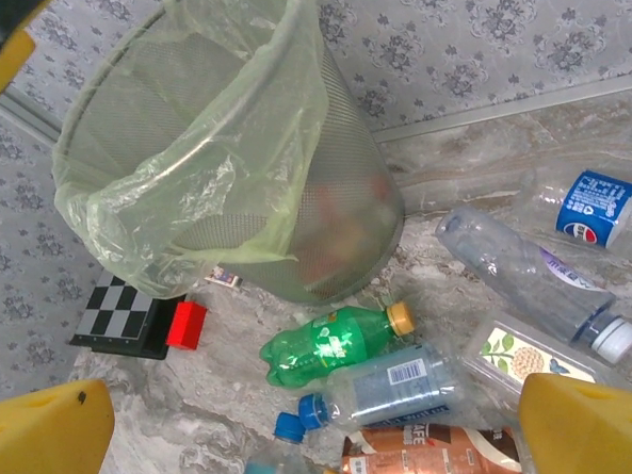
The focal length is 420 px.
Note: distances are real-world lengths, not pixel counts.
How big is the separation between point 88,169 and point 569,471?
1.322ft

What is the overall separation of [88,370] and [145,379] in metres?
0.140

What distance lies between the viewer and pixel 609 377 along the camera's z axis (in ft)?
0.943

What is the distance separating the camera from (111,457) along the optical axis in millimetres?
544

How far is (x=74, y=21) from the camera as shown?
1.743 ft

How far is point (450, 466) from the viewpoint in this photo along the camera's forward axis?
0.310 metres

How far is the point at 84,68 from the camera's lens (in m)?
0.602

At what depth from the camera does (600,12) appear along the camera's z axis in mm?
413

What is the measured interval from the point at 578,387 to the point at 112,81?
46.6 centimetres

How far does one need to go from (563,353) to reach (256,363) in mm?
330

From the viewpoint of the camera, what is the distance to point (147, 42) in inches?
16.74

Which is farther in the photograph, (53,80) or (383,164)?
(53,80)

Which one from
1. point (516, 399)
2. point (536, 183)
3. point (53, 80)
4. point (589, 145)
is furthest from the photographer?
point (53, 80)

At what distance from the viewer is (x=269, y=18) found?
40.2 cm

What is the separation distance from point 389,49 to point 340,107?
0.649 feet

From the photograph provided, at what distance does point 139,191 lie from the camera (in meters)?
0.256

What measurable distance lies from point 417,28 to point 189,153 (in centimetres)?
33.7

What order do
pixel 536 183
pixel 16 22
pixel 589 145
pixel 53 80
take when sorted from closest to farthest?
pixel 16 22 < pixel 536 183 < pixel 589 145 < pixel 53 80

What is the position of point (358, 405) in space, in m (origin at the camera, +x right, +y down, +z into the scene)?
(0.037, 0.147, 0.362)

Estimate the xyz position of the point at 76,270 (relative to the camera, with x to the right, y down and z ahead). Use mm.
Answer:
(-442, 61, 756)

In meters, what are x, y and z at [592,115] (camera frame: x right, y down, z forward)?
(0.295, -0.130, 0.445)

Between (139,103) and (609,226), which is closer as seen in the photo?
(609,226)

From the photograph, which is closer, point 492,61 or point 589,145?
point 589,145
